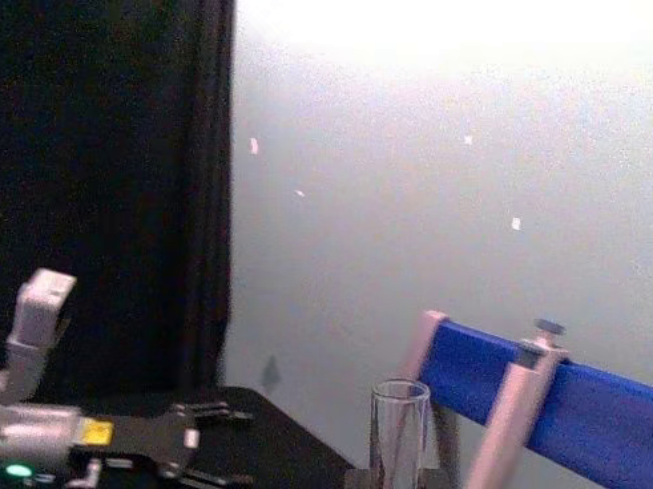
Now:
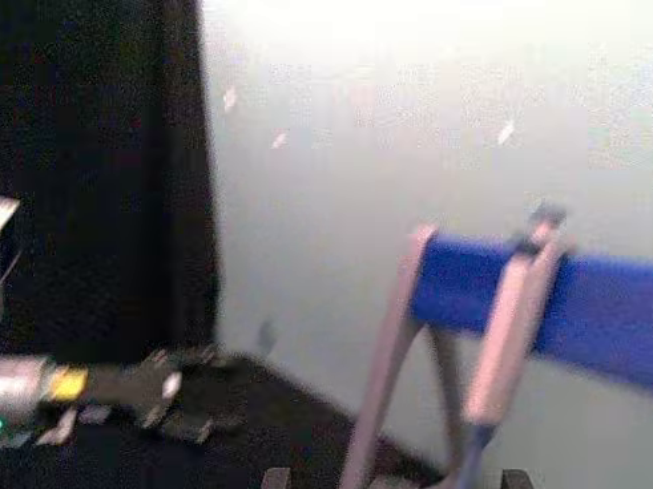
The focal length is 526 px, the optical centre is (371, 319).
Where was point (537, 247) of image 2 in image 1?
[537, 355]
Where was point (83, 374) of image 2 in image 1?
[110, 423]
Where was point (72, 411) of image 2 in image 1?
[99, 458]
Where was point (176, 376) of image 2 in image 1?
[194, 433]
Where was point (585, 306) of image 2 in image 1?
[578, 413]
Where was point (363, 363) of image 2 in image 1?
[365, 417]
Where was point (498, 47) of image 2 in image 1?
[513, 147]
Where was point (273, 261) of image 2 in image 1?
[284, 306]
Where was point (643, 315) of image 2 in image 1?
[628, 430]
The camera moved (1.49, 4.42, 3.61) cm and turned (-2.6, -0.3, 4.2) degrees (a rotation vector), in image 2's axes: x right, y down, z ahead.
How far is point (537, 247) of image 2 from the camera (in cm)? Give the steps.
Match in image 1: (537, 355)
Lens distortion: small
Corrected for the turn = (537, 355) rotated by (2.6, 0.3, -4.2) degrees = (541, 319)
Parallax in y = 319 - 247 = 72 px
Pixels from centre = 319 - 319 = 0 px
Depth = (focal length × move down - pixels from centre × move ahead) / parallax = (526 × 4.42 - 0 × 3.61) / 72 = (2324.92 - 0) / 72 = 2324.92 / 72 = 32.3 cm
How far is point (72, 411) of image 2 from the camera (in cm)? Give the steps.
Match in image 1: (99, 458)
Lens distortion: small
Corrected for the turn = (99, 458) rotated by (2.6, 0.3, -4.2) degrees = (115, 452)
Parallax in x = 115 - 72 = 43 px
Pixels from centre = 115 - 371 = -256 px
Depth = (focal length × move right - pixels from centre × move ahead) / parallax = (526 × 1.49 - (-256) × 3.61) / 43 = (783.74 - (-924.16)) / 43 = 1707.9 / 43 = 39.7 cm
